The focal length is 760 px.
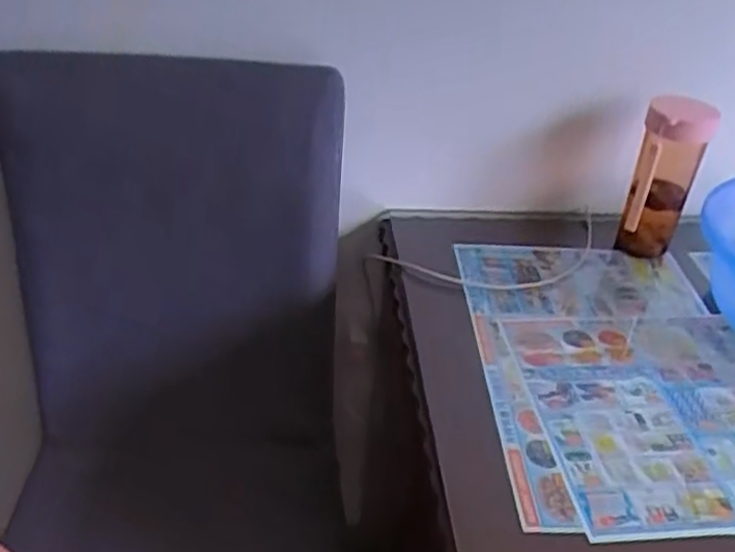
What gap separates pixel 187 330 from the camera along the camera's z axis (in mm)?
1226

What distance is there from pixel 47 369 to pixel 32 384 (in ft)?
0.658

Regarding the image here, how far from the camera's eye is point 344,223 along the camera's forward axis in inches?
51.29

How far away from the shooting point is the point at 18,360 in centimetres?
107.3

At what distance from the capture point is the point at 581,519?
659mm

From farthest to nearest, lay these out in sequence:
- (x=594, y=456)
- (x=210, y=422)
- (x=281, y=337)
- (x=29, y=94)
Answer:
1. (x=210, y=422)
2. (x=281, y=337)
3. (x=29, y=94)
4. (x=594, y=456)

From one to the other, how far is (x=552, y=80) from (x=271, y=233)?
0.423m

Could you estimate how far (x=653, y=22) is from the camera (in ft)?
2.656

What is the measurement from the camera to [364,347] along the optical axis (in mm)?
1147

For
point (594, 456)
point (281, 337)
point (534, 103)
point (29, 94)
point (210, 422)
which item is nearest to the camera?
point (594, 456)

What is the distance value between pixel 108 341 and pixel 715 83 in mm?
992

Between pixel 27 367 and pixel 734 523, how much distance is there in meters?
0.903

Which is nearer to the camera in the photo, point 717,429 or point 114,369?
point 717,429

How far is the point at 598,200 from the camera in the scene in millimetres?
1123

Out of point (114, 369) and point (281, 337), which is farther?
point (114, 369)

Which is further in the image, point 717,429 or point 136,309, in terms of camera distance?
point 136,309

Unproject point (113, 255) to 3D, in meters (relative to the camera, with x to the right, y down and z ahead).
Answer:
(-0.395, -0.031, 1.171)

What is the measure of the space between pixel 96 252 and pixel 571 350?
0.722 meters

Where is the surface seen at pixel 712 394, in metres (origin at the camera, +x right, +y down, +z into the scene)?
(0.367, 0.126, 0.810)

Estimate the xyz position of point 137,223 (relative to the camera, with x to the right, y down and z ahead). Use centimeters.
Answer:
(-33.4, -7.6, 109.2)

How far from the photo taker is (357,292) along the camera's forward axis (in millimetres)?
1131

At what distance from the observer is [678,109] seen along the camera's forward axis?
954mm

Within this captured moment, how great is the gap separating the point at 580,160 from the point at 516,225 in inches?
6.56
